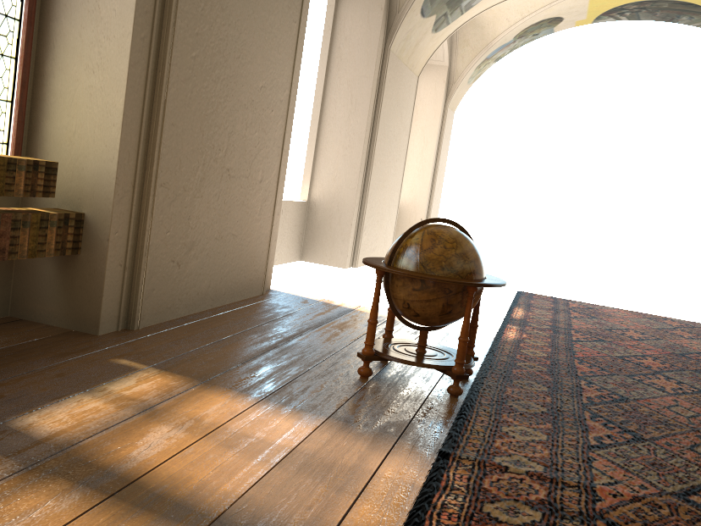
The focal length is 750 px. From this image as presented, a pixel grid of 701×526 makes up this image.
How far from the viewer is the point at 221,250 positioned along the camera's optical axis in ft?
27.7

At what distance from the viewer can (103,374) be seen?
5.46 m

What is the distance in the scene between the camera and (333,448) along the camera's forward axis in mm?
4632

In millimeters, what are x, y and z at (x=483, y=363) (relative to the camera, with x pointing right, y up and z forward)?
(1349, -1019, 7547)

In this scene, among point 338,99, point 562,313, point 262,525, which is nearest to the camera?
point 262,525

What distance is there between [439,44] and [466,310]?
39.9 feet

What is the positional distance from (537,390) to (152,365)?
337 cm

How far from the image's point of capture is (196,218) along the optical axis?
775 centimetres

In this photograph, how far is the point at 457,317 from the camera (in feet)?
21.0

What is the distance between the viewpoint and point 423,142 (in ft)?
70.4

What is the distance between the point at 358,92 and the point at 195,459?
10592 mm

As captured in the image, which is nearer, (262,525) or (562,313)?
(262,525)

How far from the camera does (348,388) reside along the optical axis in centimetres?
604

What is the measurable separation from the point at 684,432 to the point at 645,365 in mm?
2760

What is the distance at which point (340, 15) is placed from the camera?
544 inches

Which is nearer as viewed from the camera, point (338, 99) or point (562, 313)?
point (562, 313)

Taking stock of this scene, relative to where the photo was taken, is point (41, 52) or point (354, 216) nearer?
point (41, 52)

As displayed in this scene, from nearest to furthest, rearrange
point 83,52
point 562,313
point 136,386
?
1. point 136,386
2. point 83,52
3. point 562,313

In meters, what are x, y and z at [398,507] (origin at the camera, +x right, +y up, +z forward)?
(0.25, -1.28, 3.91)

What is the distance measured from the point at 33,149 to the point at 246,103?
2.56 meters

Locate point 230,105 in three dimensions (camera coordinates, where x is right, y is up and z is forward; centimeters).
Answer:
(-128, 168, 806)

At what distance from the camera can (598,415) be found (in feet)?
20.3

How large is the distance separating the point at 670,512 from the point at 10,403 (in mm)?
3981
